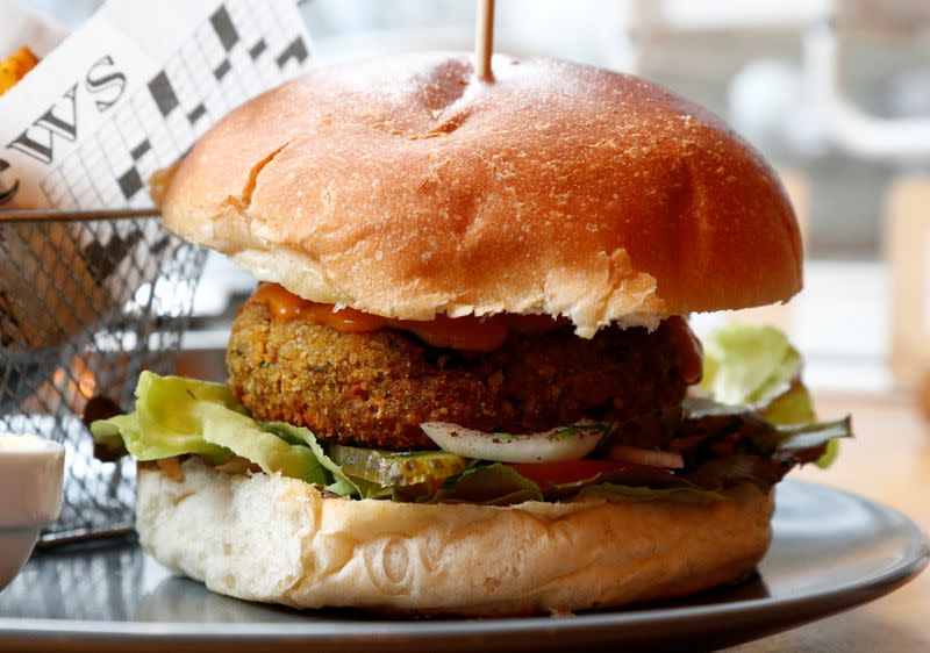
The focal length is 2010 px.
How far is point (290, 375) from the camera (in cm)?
35.1
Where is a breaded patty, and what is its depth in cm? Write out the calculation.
Position in the image: (443, 378)
Edges: (230, 378), (684, 381)
Size in pixels = sqrt((684 - 230)^2 + (381 - 378)^2) = 454 px
Physical size: about 7.8 cm
Distance = focal length * physical size / size in pixels = 2010 * 7.8 / 454 = 34.5 cm
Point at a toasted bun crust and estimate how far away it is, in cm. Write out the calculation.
Position in the image: (443, 547)
Edges: (141, 533), (759, 557)
Size in pixels = sqrt((759 - 141)^2 + (557 - 533)^2) = 618 px
Physical size: about 10.4 cm
Distance = focal length * physical size / size in pixels = 2010 * 10.4 / 618 = 33.8 cm
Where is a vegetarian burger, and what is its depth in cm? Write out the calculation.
Position in the image: (471, 344)
Edges: (99, 425), (796, 286)
Size in pixels = sqrt((796 - 99)^2 + (425 - 286)^2) = 711 px
Physical size: about 12.2 cm
Distance = focal length * physical size / size in pixels = 2010 * 12.2 / 711 = 34.5 cm
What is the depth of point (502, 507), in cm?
33.6
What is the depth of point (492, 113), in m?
0.353
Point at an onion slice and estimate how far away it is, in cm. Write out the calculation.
Position in the image: (517, 443)
Edges: (420, 427), (596, 443)
Size in pixels = sqrt((596 - 420)^2 + (443 - 427)^2) = 177 px
Physical size: about 3.0 cm
Distance = focal length * physical size / size in pixels = 2010 * 3.0 / 177 = 34.1 cm
